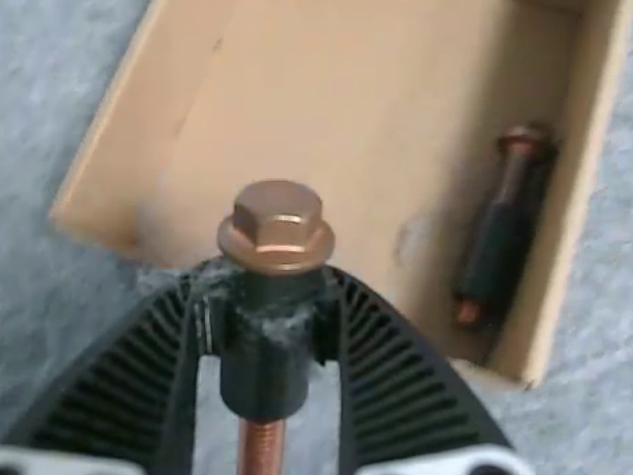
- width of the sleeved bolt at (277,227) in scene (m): 0.02
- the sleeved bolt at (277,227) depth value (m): 0.10
